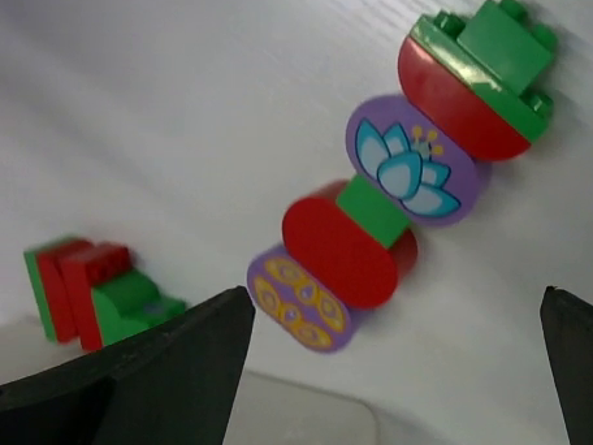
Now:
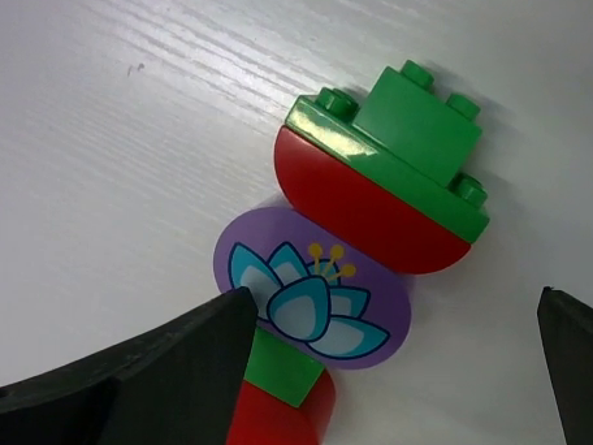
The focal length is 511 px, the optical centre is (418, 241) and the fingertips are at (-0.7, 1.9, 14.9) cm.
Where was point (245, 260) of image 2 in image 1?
[367, 132]
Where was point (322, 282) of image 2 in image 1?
[418, 156]
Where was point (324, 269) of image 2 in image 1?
[421, 147]
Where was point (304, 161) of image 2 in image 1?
[418, 65]
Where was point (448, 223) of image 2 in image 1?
[516, 125]
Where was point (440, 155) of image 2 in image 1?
[518, 71]
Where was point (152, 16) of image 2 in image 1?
out of view
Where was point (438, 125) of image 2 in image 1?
[521, 48]
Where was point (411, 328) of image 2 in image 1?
[480, 201]
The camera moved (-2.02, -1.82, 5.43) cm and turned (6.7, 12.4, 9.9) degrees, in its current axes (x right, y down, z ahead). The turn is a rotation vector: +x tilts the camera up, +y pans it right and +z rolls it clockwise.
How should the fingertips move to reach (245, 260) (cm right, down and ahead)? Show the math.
In image 1: (367, 132)
Lens distortion: small
Corrected for the turn = (367, 132) rotated by (-6.7, -12.4, -9.9) degrees = (240, 210)
Disparity in y = 210 - 260 = -50 px
Pixels from centre = 210 - 241 = -31 px
Depth = (focal length * move down - pixels from centre * move ahead) / disparity = (511 * (-1.82) - (-31) * 5.43) / (-50) = (-930.02 - (-168.33)) / (-50) = -761.69 / (-50) = 15.2 cm
Right of the camera = (x - centre x) * depth / focal length = (245 - 418) * 15.2 / 511 = -5.1 cm
Down from the camera = (y - centre y) * depth / focal length = (260 - 241) * 15.2 / 511 = 0.6 cm
Offset = (right, down, depth) - fingertips = (-5.1, 0.6, 15.2) - (-0.7, 1.9, 14.9) = (-4.4, -1.3, 0.3) cm
Would the fingertips close on that exact spot? maybe
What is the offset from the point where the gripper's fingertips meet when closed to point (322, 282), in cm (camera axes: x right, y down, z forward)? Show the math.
In image 1: (418, 156)
Lens distortion: small
Corrected for the turn = (418, 156) rotated by (-6.7, -12.4, -9.9) degrees = (297, 226)
Disparity in y = 226 - 282 = -56 px
Pixels from centre = 226 - 241 = -15 px
Depth = (focal length * move down - pixels from centre * move ahead) / disparity = (511 * (-1.82) - (-15) * 5.43) / (-56) = (-930.02 - (-81.45)) / (-56) = -848.57 / (-56) = 15.2 cm
Right of the camera = (x - centre x) * depth / focal length = (322 - 418) * 15.2 / 511 = -2.9 cm
Down from the camera = (y - centre y) * depth / focal length = (282 - 241) * 15.2 / 511 = 1.2 cm
Offset = (right, down, depth) - fingertips = (-2.9, 1.2, 15.2) - (-0.7, 1.9, 14.9) = (-2.2, -0.7, 0.3) cm
Would the fingertips close on that exact spot? maybe
